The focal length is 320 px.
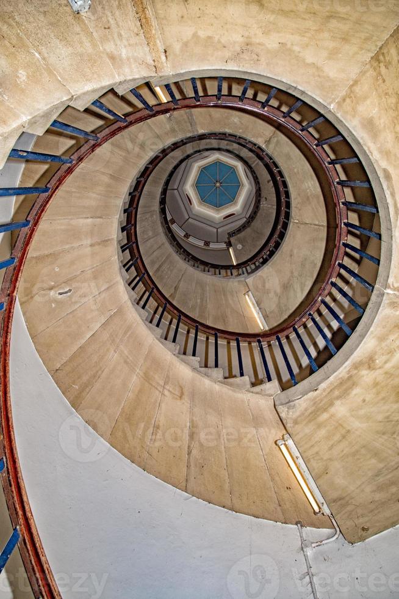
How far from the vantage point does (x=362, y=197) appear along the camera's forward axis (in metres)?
4.71

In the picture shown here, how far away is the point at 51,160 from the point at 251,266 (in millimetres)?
6248

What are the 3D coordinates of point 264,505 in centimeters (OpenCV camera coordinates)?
(74, 234, 367)

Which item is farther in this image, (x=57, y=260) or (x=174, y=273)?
(x=174, y=273)

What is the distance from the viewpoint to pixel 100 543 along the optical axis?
3.25 m

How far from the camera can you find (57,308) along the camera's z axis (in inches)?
157

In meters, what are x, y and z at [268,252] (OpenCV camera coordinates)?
(1.63, -1.12, 7.68)

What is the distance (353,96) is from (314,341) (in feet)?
13.1

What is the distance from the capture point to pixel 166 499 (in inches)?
140

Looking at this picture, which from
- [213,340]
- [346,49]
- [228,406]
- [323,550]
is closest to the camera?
[346,49]

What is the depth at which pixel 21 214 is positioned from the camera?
3229mm

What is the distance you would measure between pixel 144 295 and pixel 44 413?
3760mm

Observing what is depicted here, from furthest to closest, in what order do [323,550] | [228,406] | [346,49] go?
[228,406] → [323,550] → [346,49]

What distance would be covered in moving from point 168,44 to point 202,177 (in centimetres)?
1111

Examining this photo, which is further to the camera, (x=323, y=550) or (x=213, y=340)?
(x=213, y=340)

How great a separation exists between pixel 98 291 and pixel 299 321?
3.04 metres

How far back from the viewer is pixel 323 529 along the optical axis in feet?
11.8

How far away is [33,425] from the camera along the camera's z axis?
331 centimetres

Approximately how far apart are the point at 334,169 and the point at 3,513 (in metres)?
4.58

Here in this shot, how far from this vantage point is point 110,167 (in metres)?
4.65

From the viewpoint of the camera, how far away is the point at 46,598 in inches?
106

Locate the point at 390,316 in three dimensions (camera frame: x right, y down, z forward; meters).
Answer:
(1.89, 0.17, 3.19)
